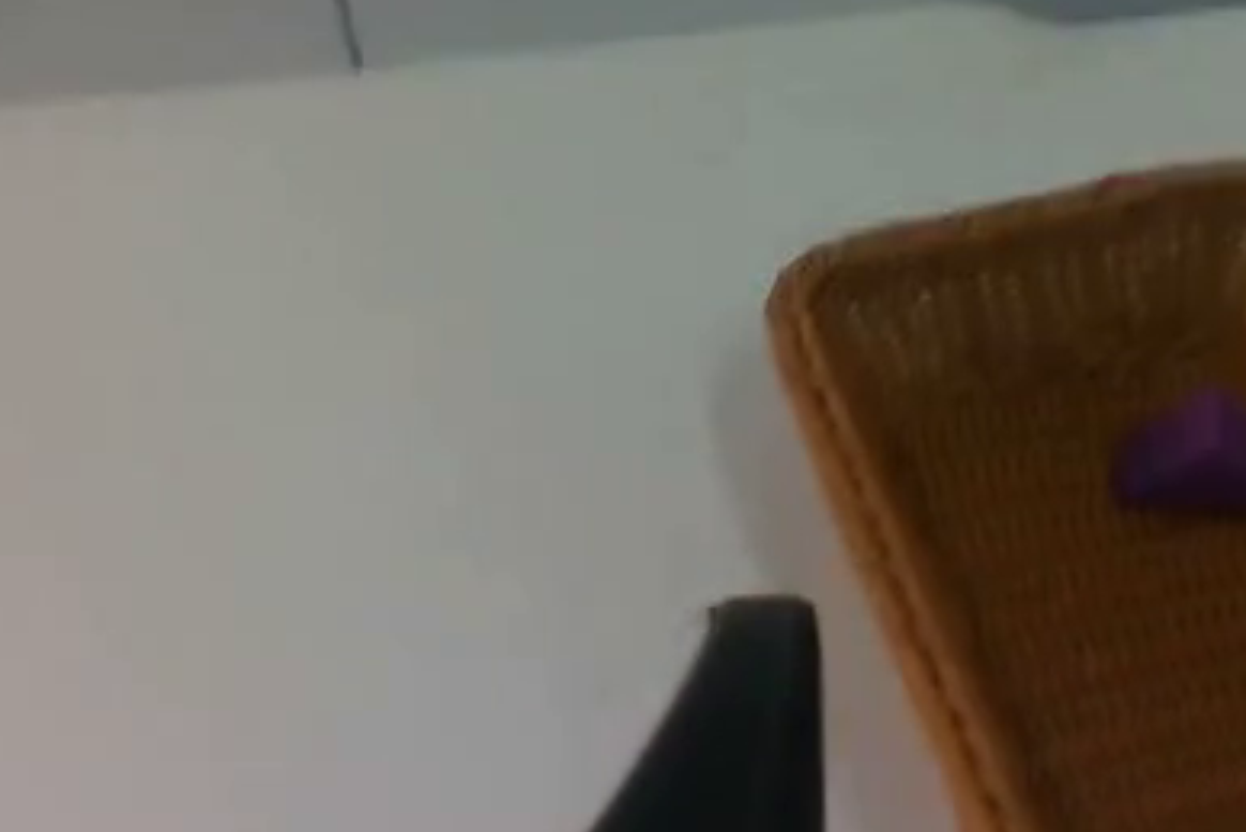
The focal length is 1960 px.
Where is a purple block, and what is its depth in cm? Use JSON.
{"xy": [1209, 457], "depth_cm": 60.7}
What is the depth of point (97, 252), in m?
0.779
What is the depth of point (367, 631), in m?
0.614
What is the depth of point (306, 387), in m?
0.707
